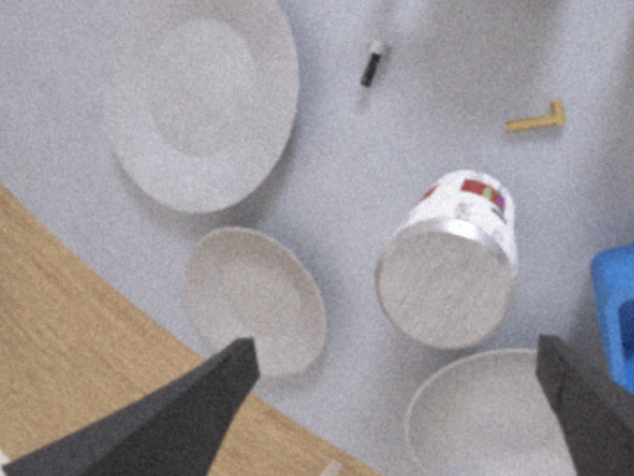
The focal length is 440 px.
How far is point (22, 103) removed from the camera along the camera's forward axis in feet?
1.47

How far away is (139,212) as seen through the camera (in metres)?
0.42

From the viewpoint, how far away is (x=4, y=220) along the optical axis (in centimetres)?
174.3

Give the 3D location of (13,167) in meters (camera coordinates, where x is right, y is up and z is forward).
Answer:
(-0.403, 0.105, 0.493)

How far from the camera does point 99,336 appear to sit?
5.549 feet

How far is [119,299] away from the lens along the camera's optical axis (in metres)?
1.54

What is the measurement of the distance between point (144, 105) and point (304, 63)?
155 millimetres

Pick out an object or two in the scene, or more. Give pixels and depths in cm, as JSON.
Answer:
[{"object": "bowl", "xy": [491, 433], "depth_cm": 34.0}, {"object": "bolt", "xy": [374, 61], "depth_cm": 27.6}, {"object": "hex key", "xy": [539, 121], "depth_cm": 24.7}, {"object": "plate", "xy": [255, 299], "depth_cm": 38.8}, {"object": "can", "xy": [451, 264], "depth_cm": 18.3}]

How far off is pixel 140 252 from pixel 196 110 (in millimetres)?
164

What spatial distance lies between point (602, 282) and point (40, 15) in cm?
59.1

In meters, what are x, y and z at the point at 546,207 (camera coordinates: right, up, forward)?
(0.152, 0.024, 0.268)

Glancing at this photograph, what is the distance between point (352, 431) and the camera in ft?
1.34

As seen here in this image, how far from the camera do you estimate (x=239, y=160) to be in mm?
340

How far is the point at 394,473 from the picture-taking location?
40.8 cm
